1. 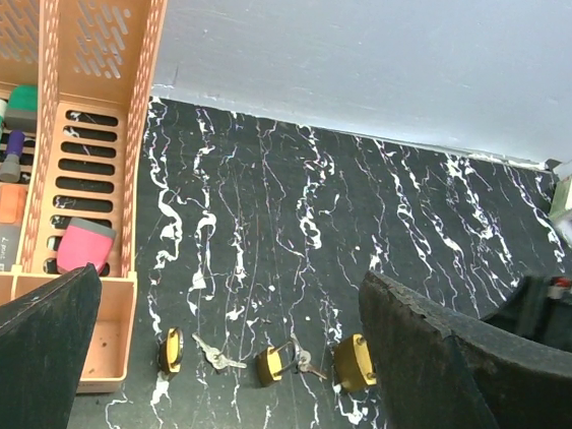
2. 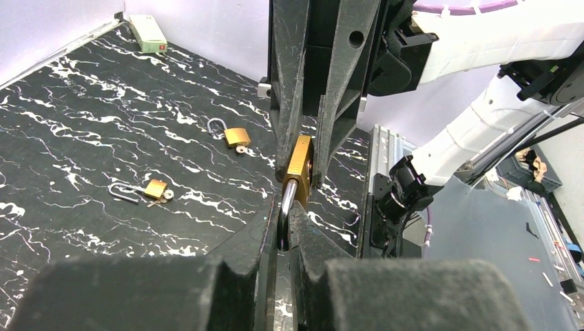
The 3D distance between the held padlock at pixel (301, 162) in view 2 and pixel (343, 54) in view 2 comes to 6.4cm.
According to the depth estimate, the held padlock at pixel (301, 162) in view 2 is 14.4cm from the camera.
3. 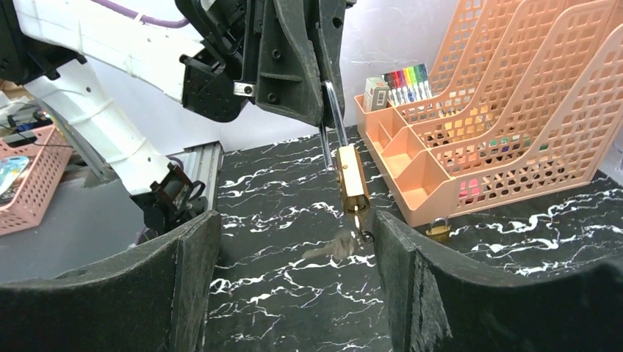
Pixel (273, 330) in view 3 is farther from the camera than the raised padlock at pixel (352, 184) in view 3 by 30.2cm.
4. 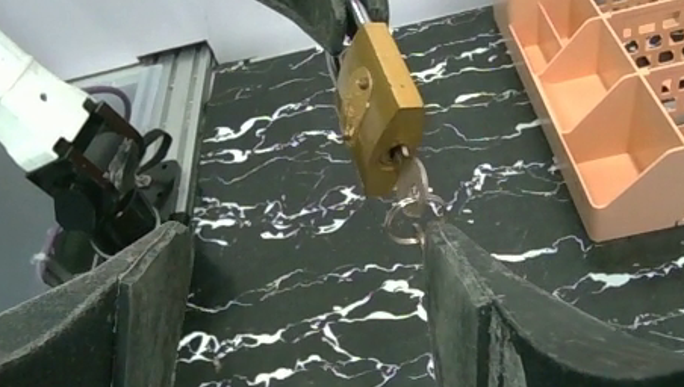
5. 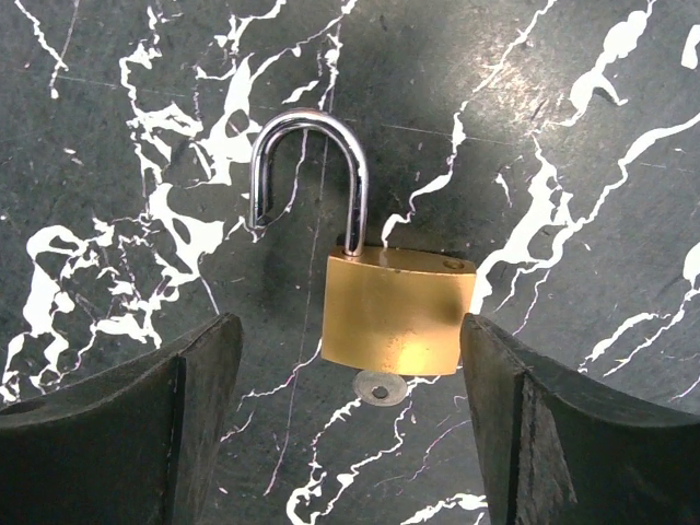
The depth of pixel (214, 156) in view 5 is 15.5cm.
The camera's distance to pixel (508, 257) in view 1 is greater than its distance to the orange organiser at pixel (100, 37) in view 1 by 24.5cm.
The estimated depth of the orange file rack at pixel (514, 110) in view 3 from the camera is 52.0cm.
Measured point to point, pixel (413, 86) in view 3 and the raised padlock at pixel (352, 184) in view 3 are 64.0cm apart.
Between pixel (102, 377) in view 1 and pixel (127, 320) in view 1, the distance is 6.2cm.
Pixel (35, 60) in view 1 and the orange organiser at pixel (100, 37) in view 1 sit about 7.7cm from each other.
